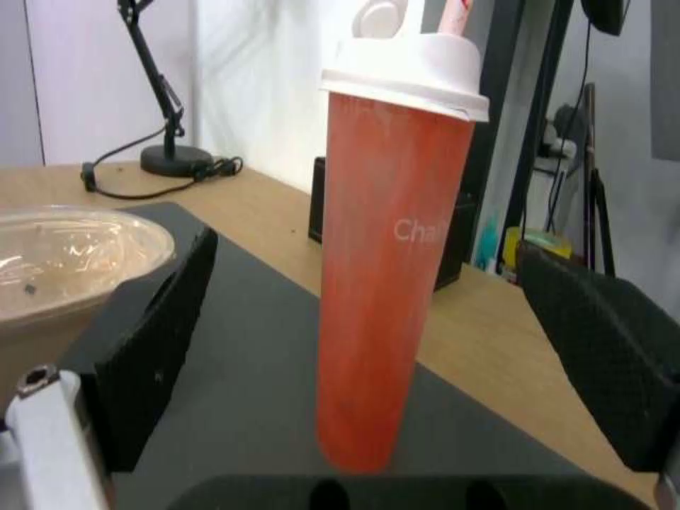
Depth to the point at (67, 426), please. Roughly is fine.
I'd estimate 6 cm.

I want to know how far the point at (68, 131) is from the cup seen at (390, 282). Roughly is fine.
108 cm or so.

How far into the scene is the cup seen at (390, 282), counting from the camera? Roughly is fine.
Close to 18 cm.

